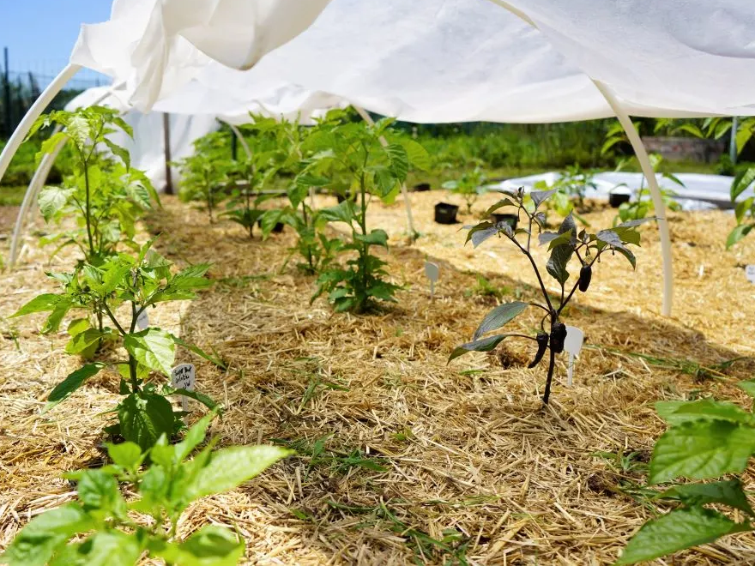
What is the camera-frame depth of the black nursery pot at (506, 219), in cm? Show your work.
Edges: (491, 214), (517, 223)
Actual span parallel to the image plane ≈ 21.5 cm
Apparent span = √((517 - 491)² + (223 - 214)²) = 28 px
Focal length ≈ 610 px
Distance = focal length × actual span / apparent span = 610 × 21.5 / 28 = 468.4 cm
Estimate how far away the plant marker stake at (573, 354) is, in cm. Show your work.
Edges: (576, 327), (568, 386)
Actual span parallel to the image plane ≈ 17.4 cm
Apparent span = √((576 - 568)² + (386 - 327)²) = 60 px
Distance = focal length × actual span / apparent span = 610 × 17.4 / 60 = 176.9 cm
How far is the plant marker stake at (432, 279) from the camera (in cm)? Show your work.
Edges: (431, 261), (431, 298)
Actual span parallel to the image plane ≈ 15.7 cm
Apparent span = 298 - 261 = 37 px
Distance = focal length × actual span / apparent span = 610 × 15.7 / 37 = 258.8 cm
